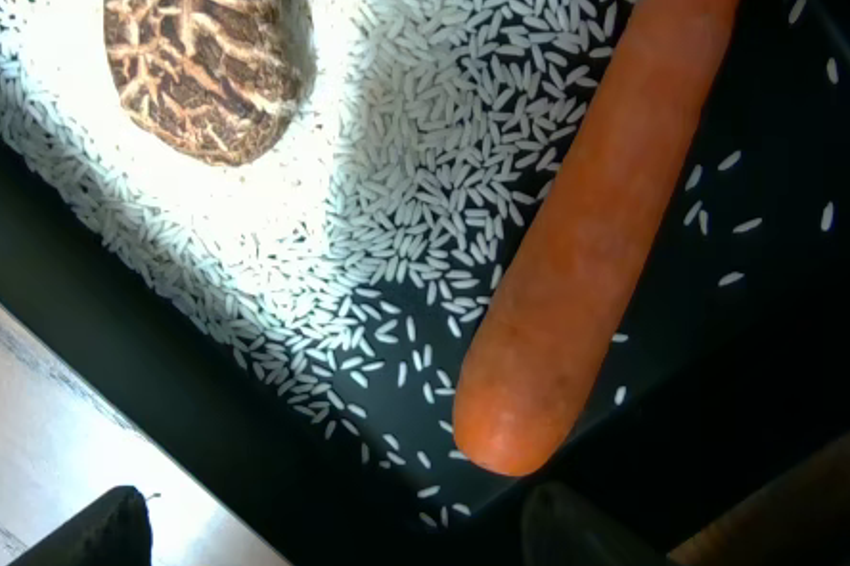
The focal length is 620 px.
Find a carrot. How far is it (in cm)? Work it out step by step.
Pixel: (538, 345)
Endpoints: (555, 183), (657, 227)
Apparent size = √((657 - 555)² + (227 - 183)²) = 111 px
True size ≈ 2.5 cm
Distance from the camera = focal length · true size / apparent size = 620 · 2.5 / 111 = 14.0 cm
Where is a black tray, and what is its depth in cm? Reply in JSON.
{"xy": [757, 371], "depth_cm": 15.7}
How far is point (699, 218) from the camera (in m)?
0.160
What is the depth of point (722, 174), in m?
0.157
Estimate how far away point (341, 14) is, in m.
0.146
